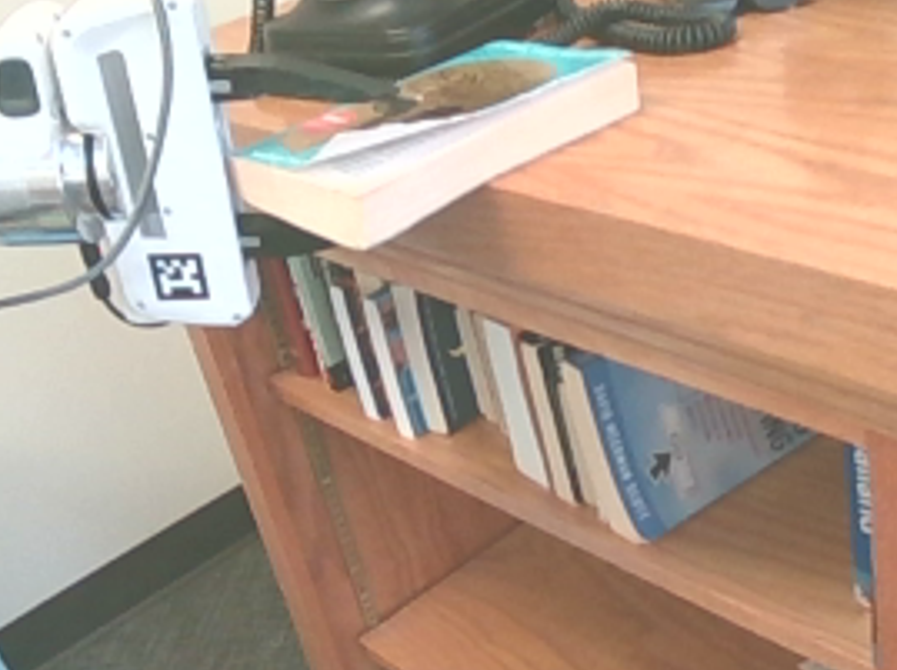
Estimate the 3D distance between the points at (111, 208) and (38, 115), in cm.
6.2
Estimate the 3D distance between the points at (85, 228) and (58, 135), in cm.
5.6
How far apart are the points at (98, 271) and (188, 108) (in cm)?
13.0
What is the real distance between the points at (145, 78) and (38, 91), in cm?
5.3
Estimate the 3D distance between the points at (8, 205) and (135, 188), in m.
0.066
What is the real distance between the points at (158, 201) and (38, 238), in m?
0.068
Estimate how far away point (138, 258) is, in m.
0.755
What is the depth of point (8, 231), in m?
0.717
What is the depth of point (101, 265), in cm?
77.1
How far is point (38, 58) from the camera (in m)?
0.672
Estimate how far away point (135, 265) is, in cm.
75.7
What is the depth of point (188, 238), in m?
0.748
